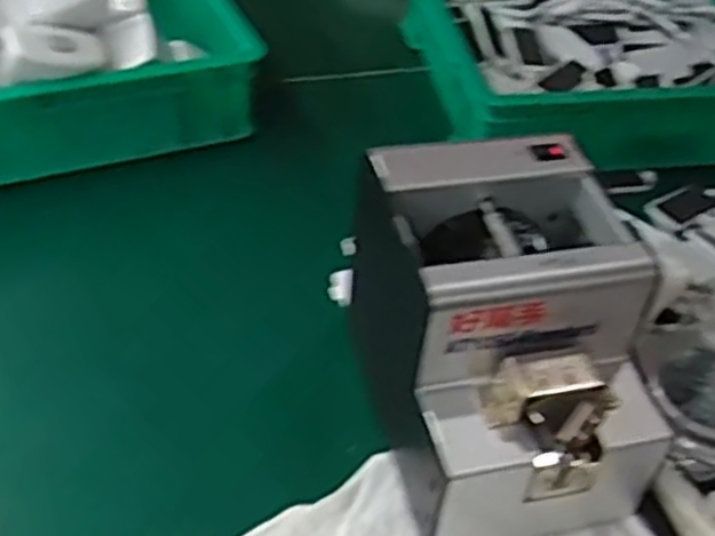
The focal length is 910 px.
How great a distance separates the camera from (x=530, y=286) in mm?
447

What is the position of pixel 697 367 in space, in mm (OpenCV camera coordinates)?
(207, 61, 553)

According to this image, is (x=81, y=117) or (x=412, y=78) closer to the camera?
(x=81, y=117)

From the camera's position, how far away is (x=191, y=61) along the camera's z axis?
2.184 ft

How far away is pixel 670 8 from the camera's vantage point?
86.8cm

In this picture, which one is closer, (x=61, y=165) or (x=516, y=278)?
(x=516, y=278)

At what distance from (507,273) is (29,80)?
37.3 centimetres

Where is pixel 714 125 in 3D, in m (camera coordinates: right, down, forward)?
(0.290, -0.116, 0.735)

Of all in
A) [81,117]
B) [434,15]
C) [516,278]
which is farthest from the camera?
[434,15]

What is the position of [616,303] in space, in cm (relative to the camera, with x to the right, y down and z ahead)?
(13.2, 1.8, 46.5)

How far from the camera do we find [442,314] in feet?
1.42

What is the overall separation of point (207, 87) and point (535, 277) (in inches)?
12.96

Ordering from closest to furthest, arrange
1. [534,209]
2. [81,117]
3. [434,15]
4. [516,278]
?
[516,278], [534,209], [81,117], [434,15]

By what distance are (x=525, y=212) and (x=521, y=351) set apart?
0.09m

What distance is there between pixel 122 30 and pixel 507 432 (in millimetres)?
407

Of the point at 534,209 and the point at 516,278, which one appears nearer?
the point at 516,278

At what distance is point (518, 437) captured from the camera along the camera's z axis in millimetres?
452

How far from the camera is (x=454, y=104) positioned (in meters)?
0.76

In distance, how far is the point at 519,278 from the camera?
0.45 m

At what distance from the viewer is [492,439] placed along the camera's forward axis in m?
0.45

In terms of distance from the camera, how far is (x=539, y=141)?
0.52 metres

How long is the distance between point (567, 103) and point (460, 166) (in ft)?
0.71

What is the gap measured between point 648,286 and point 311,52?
0.55 m
